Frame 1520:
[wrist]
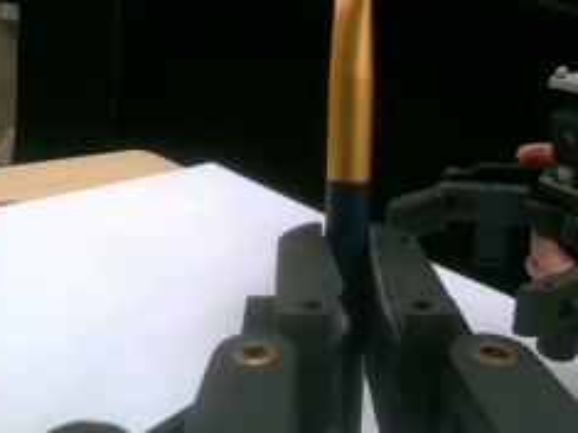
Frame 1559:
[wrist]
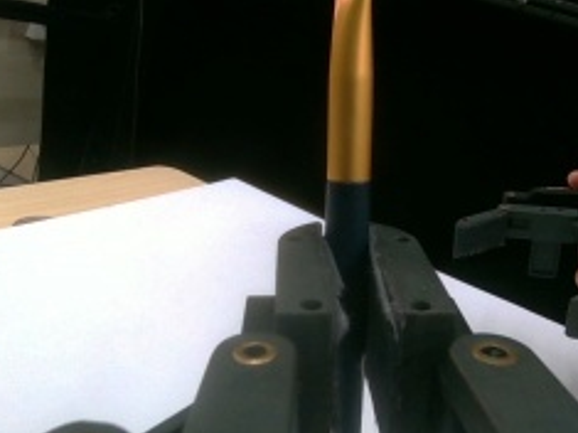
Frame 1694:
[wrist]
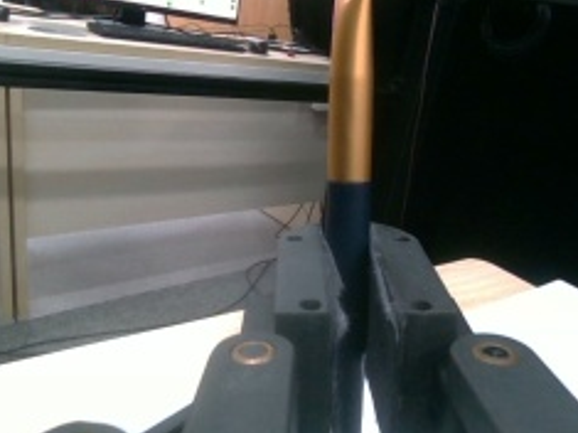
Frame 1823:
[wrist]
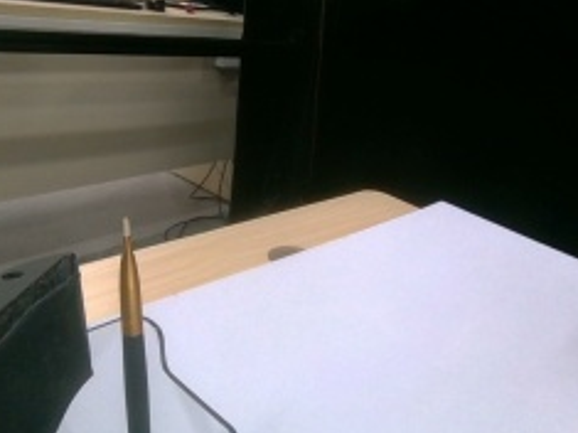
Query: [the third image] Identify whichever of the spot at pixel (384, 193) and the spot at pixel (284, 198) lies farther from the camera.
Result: the spot at pixel (284, 198)
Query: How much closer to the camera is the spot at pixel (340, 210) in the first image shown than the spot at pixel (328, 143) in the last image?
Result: 59.3 in
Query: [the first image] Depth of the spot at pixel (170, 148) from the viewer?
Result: 57.4 in
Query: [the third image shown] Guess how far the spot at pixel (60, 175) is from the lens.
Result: 52.6 in
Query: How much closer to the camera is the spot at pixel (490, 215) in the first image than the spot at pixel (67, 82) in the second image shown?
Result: 38.9 in
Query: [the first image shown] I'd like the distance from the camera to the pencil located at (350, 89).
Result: 3.7 in
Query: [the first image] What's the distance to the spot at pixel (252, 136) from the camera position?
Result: 52.5 in
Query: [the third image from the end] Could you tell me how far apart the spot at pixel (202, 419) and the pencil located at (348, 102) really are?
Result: 2.3 in
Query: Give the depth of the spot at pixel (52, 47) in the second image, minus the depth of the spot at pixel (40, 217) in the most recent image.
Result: -20.7 in
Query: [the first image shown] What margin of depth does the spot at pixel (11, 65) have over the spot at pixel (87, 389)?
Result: 54.8 in
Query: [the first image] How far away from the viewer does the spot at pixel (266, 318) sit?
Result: 3.3 in
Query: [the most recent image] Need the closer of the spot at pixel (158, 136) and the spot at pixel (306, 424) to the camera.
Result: the spot at pixel (306, 424)
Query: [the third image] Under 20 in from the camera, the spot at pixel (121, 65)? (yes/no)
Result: no
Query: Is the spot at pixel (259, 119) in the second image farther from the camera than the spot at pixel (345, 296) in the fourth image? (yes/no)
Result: yes
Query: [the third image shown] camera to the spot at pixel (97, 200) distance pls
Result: 56.0 in
